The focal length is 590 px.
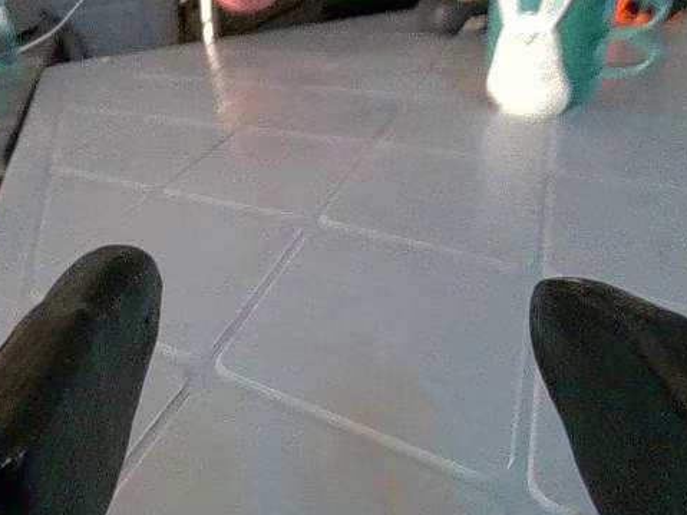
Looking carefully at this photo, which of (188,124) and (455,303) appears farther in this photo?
(188,124)

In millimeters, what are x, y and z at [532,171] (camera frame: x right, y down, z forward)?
(107, -49, 337)

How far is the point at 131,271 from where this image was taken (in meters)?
0.09

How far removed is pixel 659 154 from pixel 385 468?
28.1 cm

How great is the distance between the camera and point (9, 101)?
1.765 feet

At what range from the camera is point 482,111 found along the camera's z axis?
430 millimetres

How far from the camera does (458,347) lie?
21.1 centimetres

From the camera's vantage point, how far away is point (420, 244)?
10.77 inches

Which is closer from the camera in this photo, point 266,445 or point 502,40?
point 266,445

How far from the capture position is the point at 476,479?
164 mm

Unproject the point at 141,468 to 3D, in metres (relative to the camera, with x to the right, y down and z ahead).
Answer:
(-0.060, 0.063, 0.171)

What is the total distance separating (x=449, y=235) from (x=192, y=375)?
0.14 meters

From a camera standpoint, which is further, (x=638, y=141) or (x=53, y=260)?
(x=638, y=141)

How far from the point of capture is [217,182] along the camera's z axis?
34.5cm

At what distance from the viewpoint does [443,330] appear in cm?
21.9

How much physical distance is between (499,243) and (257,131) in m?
0.22

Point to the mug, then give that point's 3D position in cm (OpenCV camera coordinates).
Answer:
(555, 32), at (13.3, -14.2, 37.3)

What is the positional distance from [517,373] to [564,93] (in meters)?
0.26
